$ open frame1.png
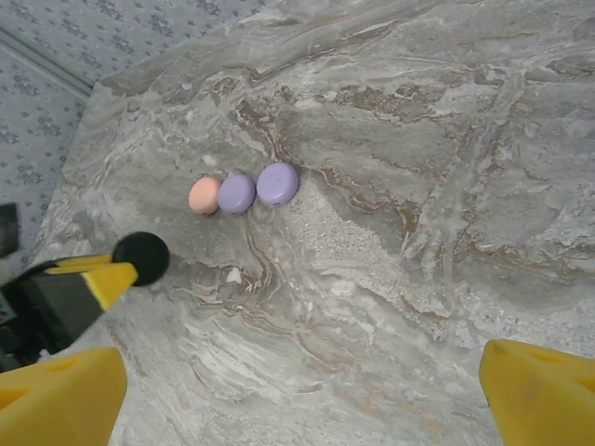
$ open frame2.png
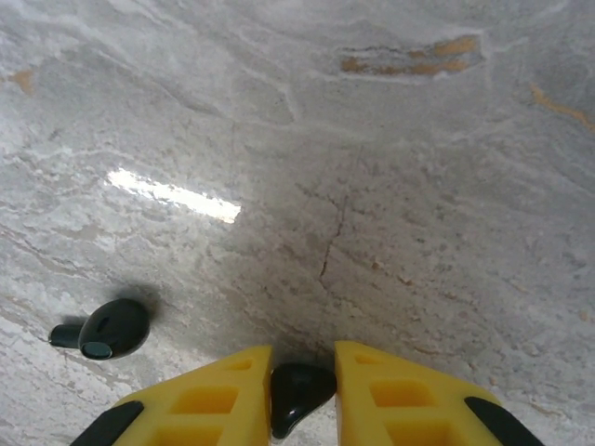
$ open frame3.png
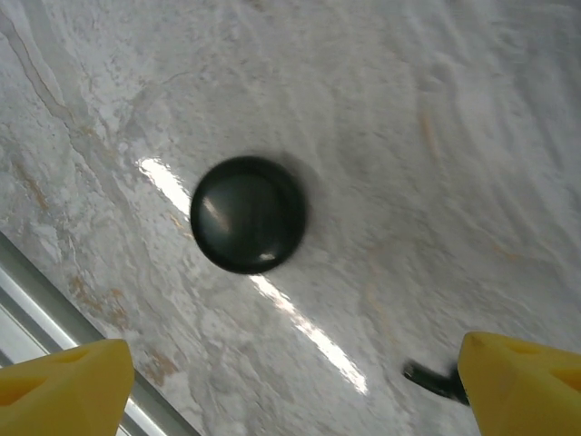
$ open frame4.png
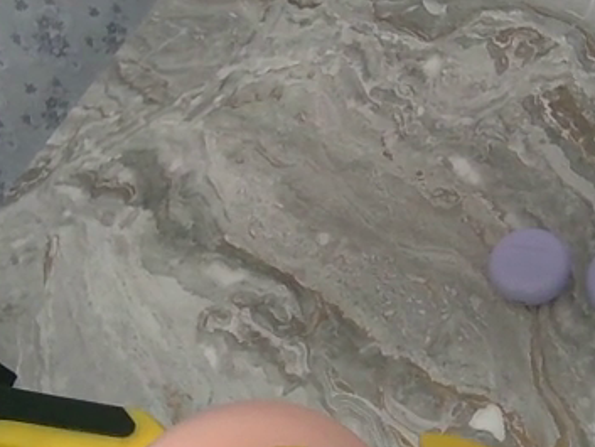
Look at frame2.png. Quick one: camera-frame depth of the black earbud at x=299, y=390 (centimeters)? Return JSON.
{"answer_cm": 9}
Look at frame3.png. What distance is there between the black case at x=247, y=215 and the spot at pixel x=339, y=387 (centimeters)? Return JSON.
{"answer_cm": 9}
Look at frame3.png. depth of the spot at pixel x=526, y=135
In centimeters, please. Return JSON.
{"answer_cm": 14}
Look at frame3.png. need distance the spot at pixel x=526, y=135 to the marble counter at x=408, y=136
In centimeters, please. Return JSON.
{"answer_cm": 5}
